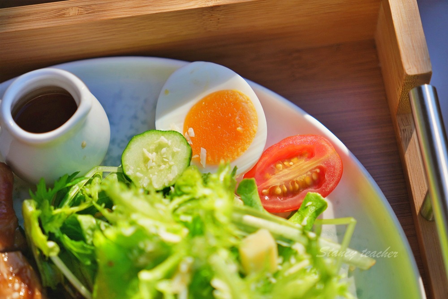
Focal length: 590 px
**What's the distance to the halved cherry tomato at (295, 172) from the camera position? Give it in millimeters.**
265 millimeters

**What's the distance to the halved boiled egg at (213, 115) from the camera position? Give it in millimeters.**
268 millimeters

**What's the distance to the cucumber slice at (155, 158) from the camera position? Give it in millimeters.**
254 millimeters

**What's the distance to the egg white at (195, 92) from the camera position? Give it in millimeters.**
271 millimeters

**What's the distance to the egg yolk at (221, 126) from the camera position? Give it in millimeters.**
267 millimeters

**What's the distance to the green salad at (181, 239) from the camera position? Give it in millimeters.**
208 millimeters

